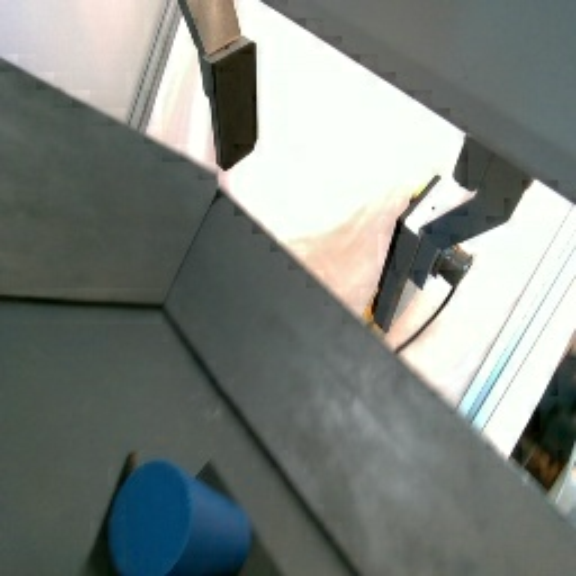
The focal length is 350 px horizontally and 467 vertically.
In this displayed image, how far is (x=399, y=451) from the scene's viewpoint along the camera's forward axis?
1.418 feet

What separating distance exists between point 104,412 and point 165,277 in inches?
9.40

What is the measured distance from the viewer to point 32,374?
335 mm

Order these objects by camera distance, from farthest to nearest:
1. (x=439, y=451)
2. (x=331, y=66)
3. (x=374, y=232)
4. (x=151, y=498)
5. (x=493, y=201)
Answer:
1. (x=331, y=66)
2. (x=374, y=232)
3. (x=439, y=451)
4. (x=151, y=498)
5. (x=493, y=201)

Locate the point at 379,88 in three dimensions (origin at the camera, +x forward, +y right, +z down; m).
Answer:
(0.634, 0.177, -0.274)

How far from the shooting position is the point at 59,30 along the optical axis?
75.4 cm

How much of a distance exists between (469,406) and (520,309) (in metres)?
0.122

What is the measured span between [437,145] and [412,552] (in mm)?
454

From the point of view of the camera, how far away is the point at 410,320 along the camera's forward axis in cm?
58.6

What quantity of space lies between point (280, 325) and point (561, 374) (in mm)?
4477

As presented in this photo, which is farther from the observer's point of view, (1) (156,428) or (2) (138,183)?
(2) (138,183)

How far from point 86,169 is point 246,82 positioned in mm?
415

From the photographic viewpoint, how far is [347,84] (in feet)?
2.181

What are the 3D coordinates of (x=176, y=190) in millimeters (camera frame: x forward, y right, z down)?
(597, -177, -128)

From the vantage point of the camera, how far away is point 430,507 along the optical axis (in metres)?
0.401

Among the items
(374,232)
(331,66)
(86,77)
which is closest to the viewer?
(374,232)

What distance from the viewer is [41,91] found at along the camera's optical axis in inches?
16.78

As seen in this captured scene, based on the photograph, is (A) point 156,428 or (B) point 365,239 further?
(B) point 365,239

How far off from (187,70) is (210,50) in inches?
32.93

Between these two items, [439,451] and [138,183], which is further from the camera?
[138,183]

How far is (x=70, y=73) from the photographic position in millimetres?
797

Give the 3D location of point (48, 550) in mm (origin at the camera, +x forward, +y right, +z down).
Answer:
(240, -160, 134)

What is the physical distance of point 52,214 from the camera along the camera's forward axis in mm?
425
